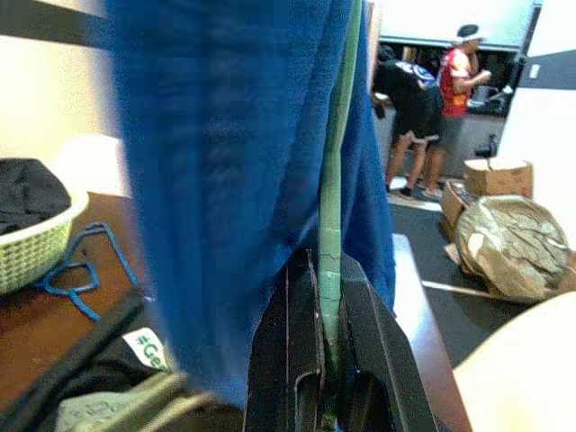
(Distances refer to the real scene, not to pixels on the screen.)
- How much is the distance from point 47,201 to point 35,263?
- Just about 0.114 m.
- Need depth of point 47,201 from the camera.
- It's roughly 0.555 m from the lens.
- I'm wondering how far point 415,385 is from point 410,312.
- I'd say 0.457 m.
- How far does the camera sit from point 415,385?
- It's roughly 0.065 m from the lens.
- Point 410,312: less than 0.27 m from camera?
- No.
